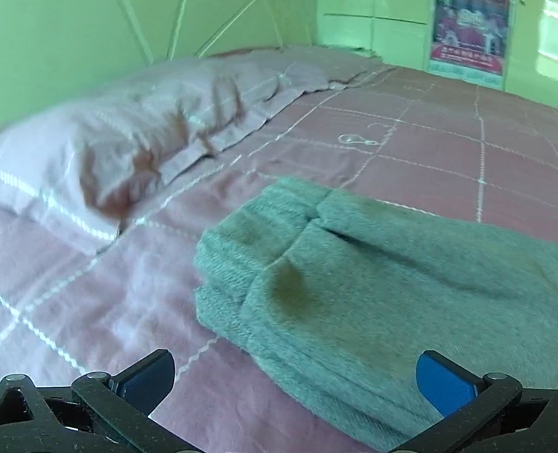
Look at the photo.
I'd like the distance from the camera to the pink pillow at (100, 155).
34.8 cm

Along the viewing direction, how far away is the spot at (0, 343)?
19.7 cm

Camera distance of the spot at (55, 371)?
18.3 cm

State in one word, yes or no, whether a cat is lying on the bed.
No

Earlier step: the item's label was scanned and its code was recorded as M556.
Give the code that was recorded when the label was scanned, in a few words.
M556

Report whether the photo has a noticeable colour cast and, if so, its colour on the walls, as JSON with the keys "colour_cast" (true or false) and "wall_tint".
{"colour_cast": true, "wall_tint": "green"}

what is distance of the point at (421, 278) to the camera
22.6 cm

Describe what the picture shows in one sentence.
A folded grey-green piece of fabric lies on a bed with a pinkish cover marked by pale lines, with a matching pillow behind it and two dark gripper fingers at the bottom edge.

